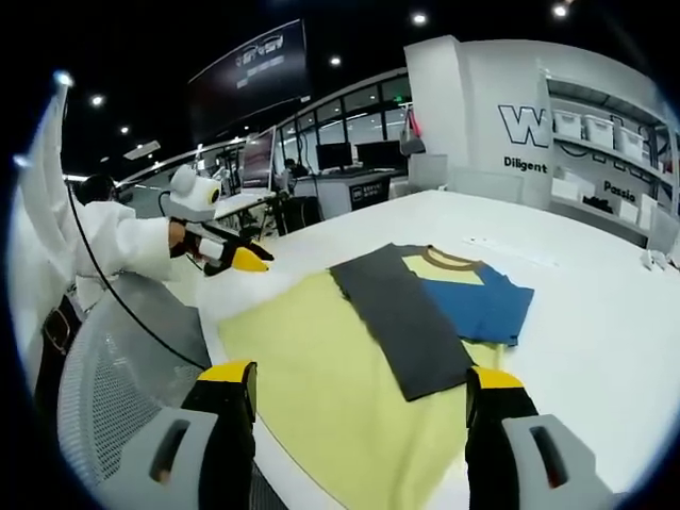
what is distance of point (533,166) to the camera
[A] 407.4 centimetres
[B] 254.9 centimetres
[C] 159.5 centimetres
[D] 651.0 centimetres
[C] 159.5 centimetres
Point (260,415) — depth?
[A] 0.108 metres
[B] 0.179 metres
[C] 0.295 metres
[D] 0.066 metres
[B] 0.179 metres
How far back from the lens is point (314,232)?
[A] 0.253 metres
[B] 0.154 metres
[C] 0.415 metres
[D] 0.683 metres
[D] 0.683 metres
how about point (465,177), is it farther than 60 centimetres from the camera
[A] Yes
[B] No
[A] Yes
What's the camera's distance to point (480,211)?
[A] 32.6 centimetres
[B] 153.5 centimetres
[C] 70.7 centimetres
[C] 70.7 centimetres
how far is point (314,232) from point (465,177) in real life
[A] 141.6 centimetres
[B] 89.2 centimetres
[B] 89.2 centimetres
